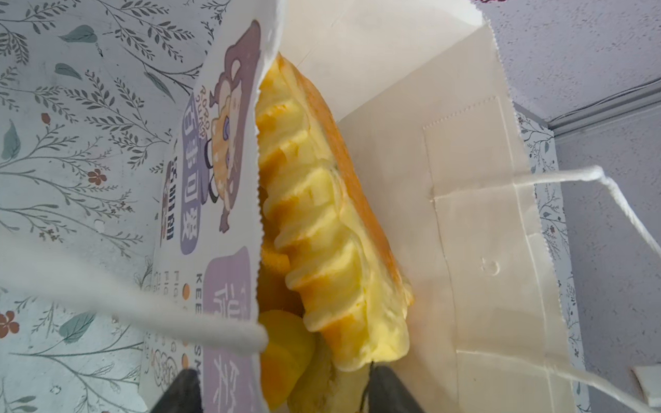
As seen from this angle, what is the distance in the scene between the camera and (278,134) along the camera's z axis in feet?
0.50

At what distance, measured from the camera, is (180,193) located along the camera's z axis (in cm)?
21.6

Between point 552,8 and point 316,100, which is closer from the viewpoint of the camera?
point 316,100

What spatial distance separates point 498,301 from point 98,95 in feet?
1.17

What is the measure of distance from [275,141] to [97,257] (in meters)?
0.24

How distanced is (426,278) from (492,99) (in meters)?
0.09

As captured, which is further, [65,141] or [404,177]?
[65,141]

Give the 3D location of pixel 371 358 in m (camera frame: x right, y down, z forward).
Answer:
(0.015, 0.059, 0.151)

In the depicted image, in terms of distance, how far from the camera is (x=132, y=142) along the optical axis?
1.046 feet

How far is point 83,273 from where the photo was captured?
279 mm

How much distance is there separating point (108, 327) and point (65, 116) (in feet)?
0.59

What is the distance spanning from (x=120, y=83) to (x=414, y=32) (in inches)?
11.47

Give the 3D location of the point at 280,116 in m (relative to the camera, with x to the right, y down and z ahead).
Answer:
(-0.023, -0.038, 0.153)

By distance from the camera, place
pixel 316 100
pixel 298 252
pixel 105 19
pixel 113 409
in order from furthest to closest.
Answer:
1. pixel 105 19
2. pixel 113 409
3. pixel 316 100
4. pixel 298 252

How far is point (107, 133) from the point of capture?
30.8 centimetres

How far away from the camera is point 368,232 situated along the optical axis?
0.16 m

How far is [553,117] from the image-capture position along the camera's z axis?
87.6 cm

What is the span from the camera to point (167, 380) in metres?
0.20

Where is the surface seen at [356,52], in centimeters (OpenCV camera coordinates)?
(1.3, -7.9, 18.9)

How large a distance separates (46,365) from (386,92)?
1.039 ft

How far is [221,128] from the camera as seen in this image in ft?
0.52

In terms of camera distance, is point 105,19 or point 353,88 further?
point 105,19

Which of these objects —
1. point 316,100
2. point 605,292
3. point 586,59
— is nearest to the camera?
point 316,100
